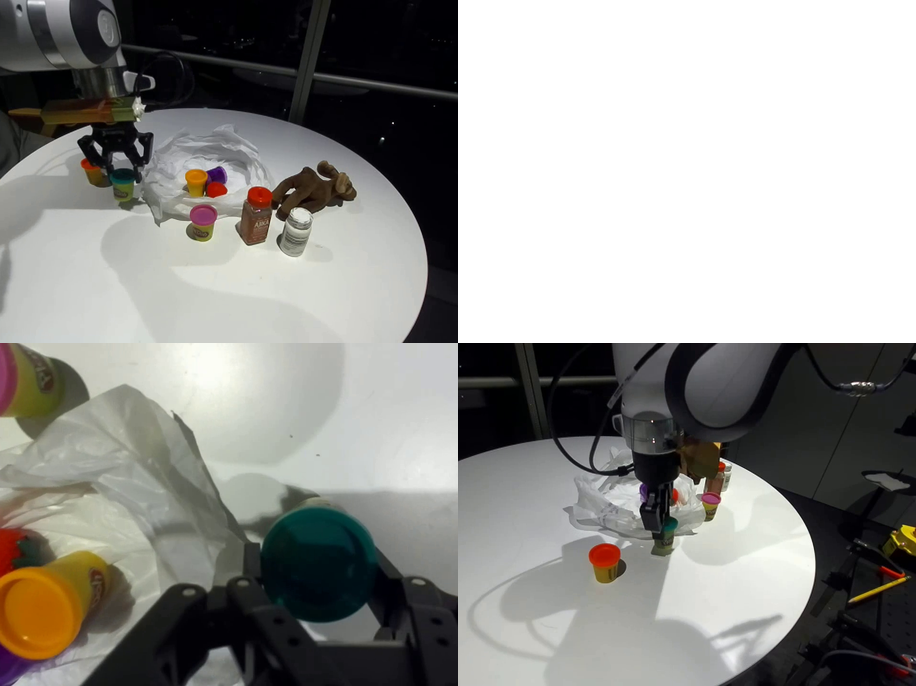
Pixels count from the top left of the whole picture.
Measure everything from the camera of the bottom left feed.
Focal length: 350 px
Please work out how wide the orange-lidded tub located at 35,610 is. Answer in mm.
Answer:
about 46 mm
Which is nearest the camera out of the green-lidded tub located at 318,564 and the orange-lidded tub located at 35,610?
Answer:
the green-lidded tub
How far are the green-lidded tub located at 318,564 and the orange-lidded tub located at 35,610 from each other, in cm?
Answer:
about 15.8 cm
